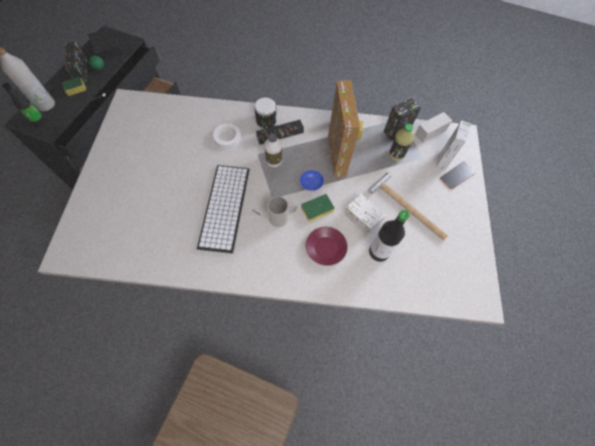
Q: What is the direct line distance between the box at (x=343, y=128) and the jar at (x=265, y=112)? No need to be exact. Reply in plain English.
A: The distance is about 0.4 metres.
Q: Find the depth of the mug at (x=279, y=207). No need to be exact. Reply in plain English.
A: Estimated at 1.3 metres.
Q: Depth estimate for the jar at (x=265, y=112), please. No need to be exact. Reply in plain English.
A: It's 1.4 metres away.
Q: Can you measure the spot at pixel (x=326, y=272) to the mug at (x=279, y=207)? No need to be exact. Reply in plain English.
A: Approximately 0.3 metres.
